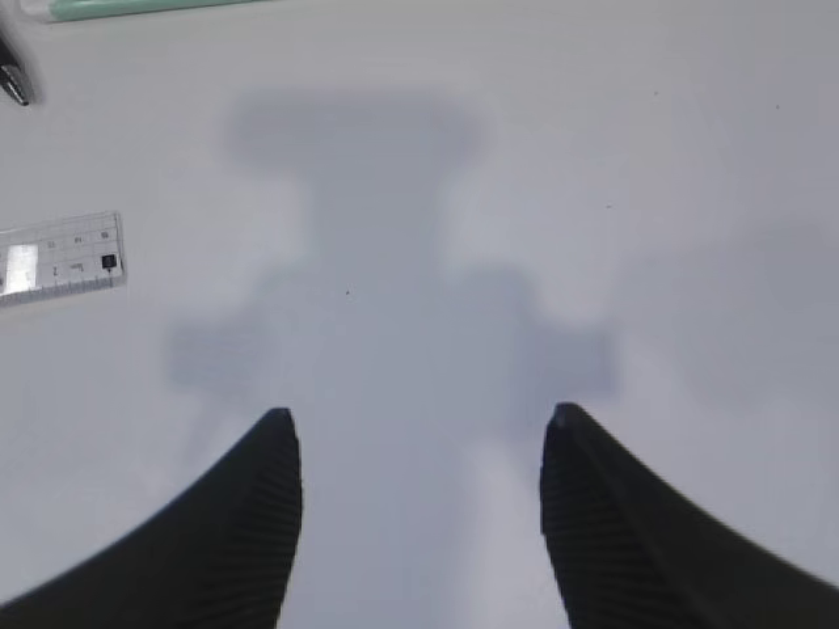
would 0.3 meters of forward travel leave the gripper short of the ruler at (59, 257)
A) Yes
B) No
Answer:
B
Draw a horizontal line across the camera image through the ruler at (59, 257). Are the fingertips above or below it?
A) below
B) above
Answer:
A
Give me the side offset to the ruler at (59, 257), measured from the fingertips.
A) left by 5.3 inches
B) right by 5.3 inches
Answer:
A
